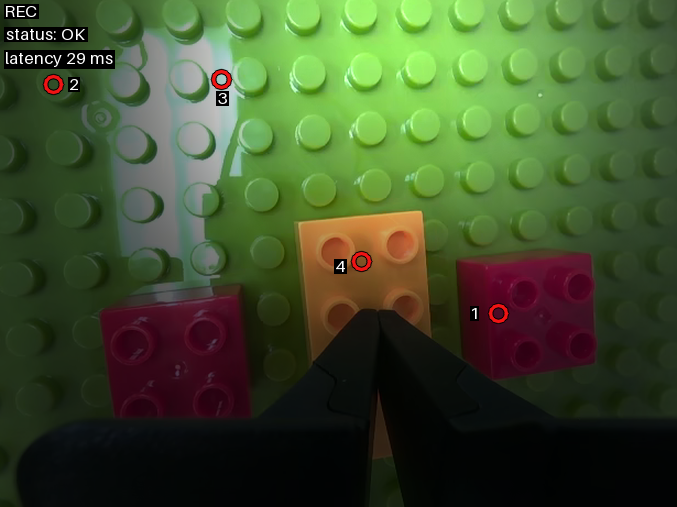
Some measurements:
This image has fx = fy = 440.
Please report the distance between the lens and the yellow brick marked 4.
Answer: 4.2 in
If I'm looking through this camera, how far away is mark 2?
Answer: 4.0 in
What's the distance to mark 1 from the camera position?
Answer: 4.2 in
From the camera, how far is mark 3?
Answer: 4.3 in
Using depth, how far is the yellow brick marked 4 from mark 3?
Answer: 2.3 in
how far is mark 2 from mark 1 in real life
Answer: 4.7 in
